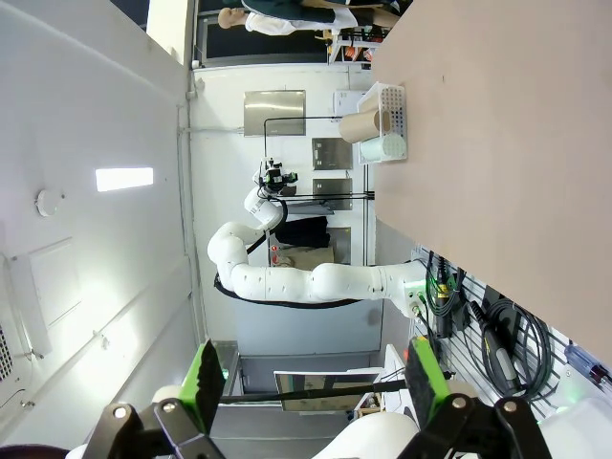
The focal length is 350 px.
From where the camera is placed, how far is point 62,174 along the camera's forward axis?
1.667 metres

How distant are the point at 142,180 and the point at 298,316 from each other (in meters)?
2.388

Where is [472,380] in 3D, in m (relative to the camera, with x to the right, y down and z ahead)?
(0.422, 0.353, 0.777)

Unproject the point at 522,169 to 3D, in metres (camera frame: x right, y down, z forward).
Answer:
(0.280, -0.095, 0.389)

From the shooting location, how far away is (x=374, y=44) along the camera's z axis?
8.920 ft

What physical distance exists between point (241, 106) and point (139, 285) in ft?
8.272

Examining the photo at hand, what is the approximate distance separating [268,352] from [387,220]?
11.533 ft

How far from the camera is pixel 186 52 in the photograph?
3.592m

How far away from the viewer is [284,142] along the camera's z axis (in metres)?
4.112

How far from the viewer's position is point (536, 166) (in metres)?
0.357

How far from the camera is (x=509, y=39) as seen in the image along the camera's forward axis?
36.2 cm

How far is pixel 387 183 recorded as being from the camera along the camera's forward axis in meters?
1.064

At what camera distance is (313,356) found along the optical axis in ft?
14.072

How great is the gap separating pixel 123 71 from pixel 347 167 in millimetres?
2781

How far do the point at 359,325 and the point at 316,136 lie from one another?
2382 mm

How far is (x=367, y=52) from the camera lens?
3052 millimetres

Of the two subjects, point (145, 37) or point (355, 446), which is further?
point (145, 37)

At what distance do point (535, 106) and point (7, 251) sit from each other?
1.870 metres

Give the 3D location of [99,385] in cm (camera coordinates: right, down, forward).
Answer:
(-130.2, 89.5, 177.1)

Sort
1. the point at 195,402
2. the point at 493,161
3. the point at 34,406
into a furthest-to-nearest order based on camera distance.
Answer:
the point at 34,406 → the point at 493,161 → the point at 195,402

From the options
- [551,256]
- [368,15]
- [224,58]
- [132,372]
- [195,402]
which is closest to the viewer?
[195,402]

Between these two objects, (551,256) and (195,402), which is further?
(551,256)

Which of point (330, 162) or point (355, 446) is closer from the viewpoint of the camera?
point (355, 446)
